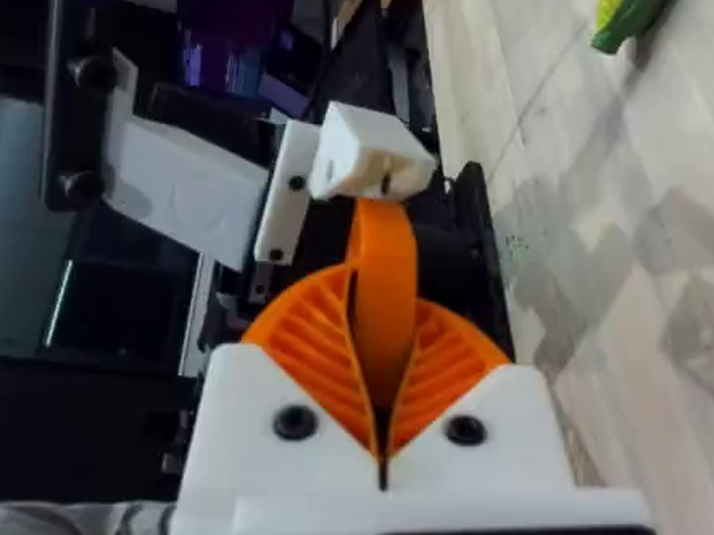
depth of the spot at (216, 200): 31.3 centimeters.
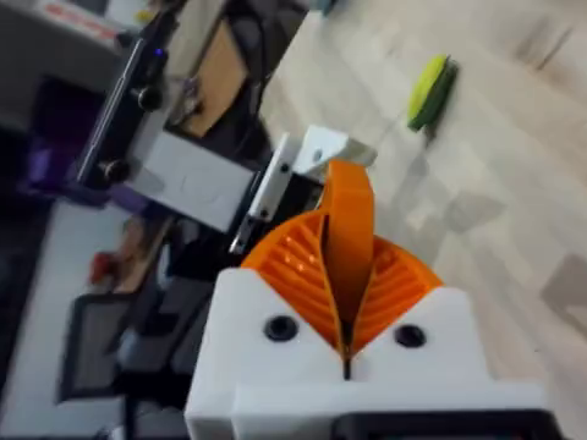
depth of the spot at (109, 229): 300.0 centimeters.
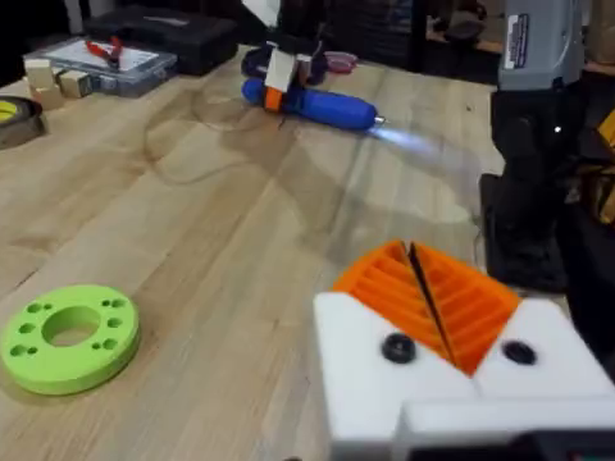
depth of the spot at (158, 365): 32.6 centimeters.
